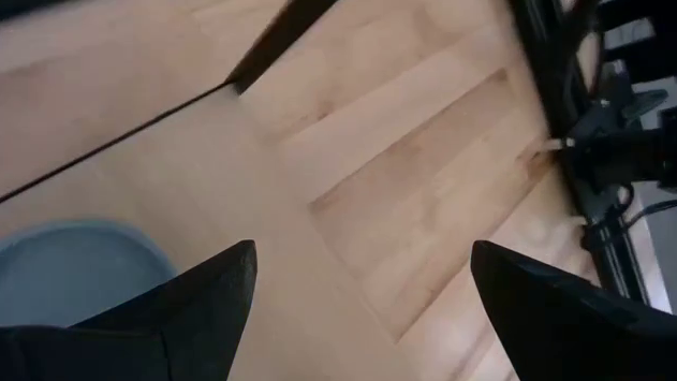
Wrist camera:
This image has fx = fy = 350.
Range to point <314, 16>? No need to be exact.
0.11 metres
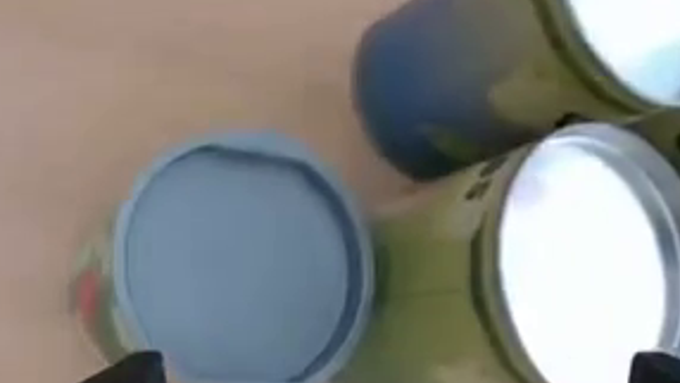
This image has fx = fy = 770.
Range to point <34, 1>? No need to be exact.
0.22 metres
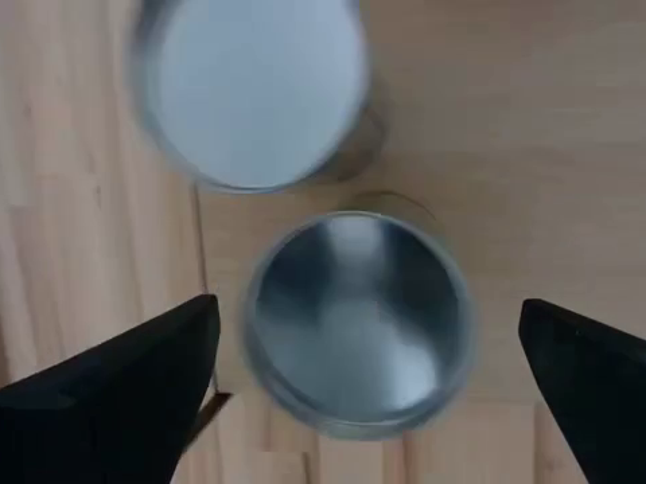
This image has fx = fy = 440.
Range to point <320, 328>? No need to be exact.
0.12 metres
